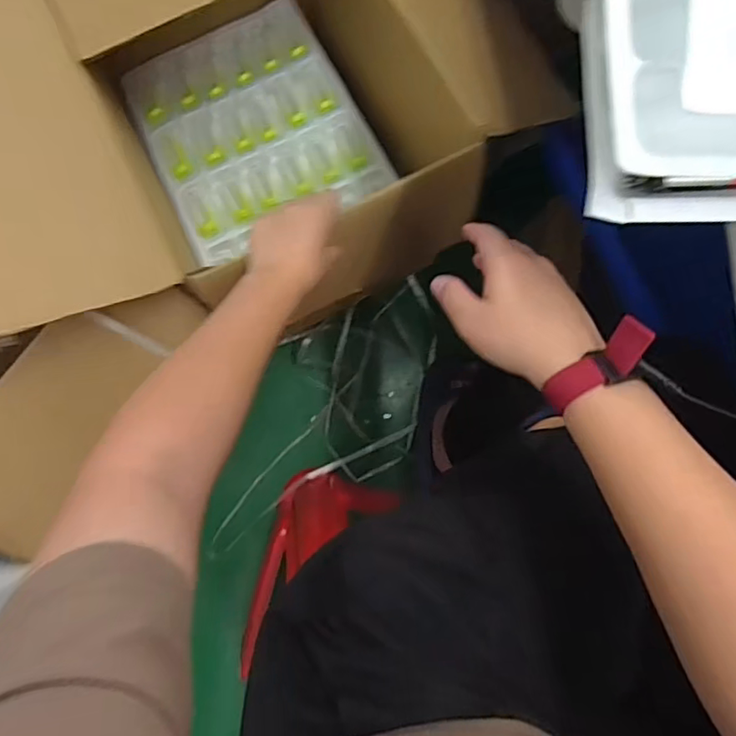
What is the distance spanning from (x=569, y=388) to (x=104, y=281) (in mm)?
458

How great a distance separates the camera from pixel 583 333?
36.0 centimetres

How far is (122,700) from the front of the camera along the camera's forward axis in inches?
8.71

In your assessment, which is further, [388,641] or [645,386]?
[388,641]

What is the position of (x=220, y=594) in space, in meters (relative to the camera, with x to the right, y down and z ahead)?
(-0.263, 0.396, 1.018)

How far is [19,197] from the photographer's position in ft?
1.893

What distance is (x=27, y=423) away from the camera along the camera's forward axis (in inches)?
25.10

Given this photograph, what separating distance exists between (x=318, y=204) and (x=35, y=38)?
39.8cm

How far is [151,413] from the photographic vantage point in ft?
1.248

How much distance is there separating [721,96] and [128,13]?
2.262 feet

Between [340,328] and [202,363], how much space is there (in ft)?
2.081

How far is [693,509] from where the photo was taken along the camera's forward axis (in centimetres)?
30.8

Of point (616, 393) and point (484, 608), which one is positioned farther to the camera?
point (484, 608)

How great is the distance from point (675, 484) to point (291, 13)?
934 mm

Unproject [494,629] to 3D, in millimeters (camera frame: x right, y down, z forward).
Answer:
(95, 197, 451)

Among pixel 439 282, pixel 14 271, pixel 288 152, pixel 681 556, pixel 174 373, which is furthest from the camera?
pixel 288 152

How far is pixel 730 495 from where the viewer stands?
310 mm

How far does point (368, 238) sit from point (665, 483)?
46.6 centimetres

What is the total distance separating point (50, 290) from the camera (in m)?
0.541

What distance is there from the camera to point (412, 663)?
17.10 inches

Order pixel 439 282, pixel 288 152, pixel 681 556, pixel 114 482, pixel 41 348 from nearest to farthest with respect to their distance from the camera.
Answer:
pixel 681 556 → pixel 114 482 → pixel 439 282 → pixel 41 348 → pixel 288 152

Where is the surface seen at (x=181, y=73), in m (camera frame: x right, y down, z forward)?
(-0.310, -0.490, 0.907)
